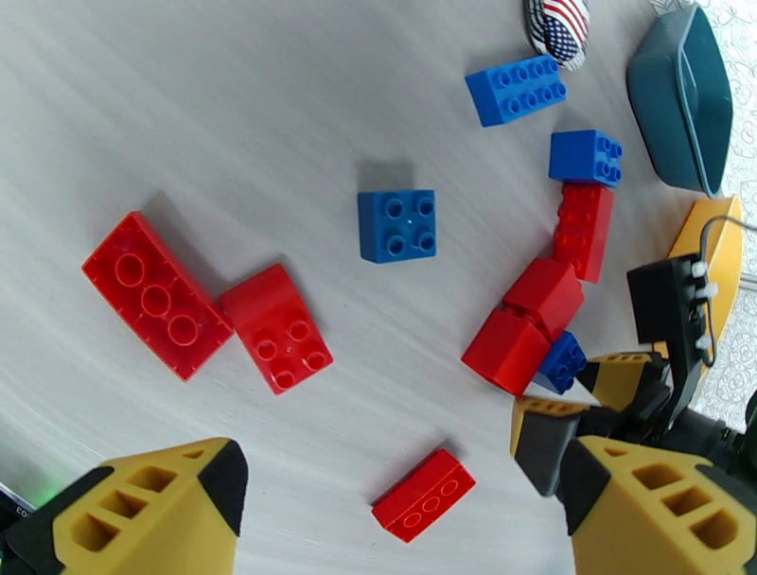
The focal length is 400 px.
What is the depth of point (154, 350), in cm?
13.3
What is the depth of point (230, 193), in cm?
15.9
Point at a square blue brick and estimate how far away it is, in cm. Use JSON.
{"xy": [397, 225], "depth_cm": 17.9}
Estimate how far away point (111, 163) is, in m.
0.130
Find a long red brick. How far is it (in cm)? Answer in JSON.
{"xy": [155, 293], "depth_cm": 13.4}
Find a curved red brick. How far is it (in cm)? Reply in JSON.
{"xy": [276, 325], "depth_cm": 16.1}
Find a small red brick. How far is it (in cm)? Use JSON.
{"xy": [424, 493], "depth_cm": 21.7}
